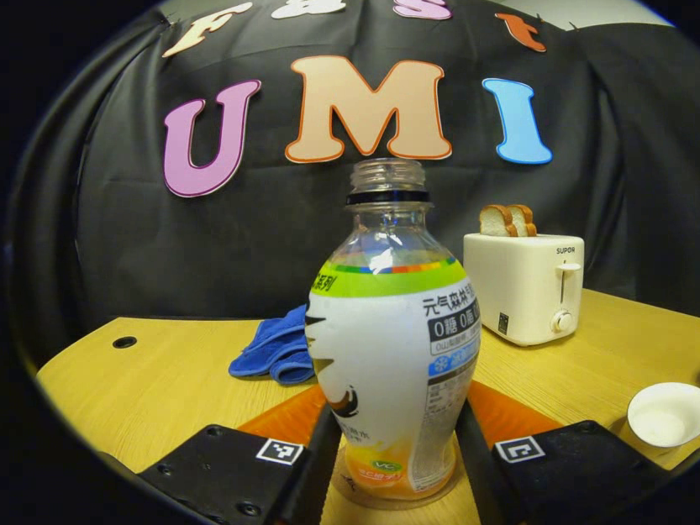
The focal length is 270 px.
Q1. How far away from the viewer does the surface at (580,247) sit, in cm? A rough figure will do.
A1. It's about 24 cm away.

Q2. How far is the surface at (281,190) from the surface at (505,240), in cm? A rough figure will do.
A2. Approximately 45 cm.

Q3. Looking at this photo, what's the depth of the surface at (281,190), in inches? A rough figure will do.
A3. Depth: 21 in.

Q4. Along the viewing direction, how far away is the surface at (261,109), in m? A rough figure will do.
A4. It's 0.51 m away.

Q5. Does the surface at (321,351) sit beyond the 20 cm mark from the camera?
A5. No.

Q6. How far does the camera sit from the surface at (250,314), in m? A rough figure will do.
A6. Approximately 0.58 m.

